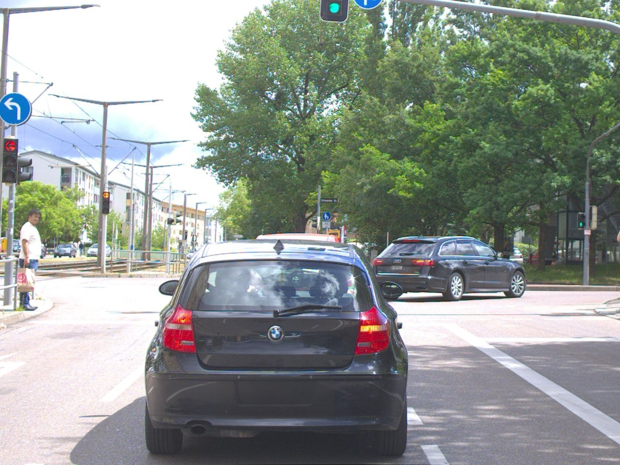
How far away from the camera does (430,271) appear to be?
2867 centimetres

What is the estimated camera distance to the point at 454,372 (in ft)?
46.4

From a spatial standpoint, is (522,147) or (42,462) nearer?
(42,462)

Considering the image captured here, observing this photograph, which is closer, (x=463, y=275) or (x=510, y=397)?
(x=510, y=397)

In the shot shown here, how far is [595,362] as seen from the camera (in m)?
15.4

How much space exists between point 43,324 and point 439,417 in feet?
35.9

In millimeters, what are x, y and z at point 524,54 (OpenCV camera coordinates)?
(8488, -6989, 52352)

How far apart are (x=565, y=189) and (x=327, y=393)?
4277 centimetres

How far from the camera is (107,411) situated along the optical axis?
10.9 m

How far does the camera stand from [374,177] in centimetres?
6459

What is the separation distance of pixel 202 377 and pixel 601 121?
160 feet

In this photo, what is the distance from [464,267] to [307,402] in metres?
21.6

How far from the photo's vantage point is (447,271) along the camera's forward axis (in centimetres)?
2874

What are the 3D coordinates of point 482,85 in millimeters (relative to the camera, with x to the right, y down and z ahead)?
(8210, -6945, 63004)

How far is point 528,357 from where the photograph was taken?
16.0 m

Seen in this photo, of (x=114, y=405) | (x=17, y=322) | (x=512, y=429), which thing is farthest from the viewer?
(x=17, y=322)

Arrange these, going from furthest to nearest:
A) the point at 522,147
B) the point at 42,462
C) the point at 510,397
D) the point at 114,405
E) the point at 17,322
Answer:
the point at 522,147 > the point at 17,322 > the point at 510,397 > the point at 114,405 > the point at 42,462

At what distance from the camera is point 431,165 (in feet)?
197

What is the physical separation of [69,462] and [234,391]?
1.44m

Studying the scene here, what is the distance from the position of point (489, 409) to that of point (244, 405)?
13.3 feet

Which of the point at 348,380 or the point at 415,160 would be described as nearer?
the point at 348,380

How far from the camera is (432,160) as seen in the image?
6417 centimetres

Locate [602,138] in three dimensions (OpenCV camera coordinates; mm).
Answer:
(11244, -3592, 50901)
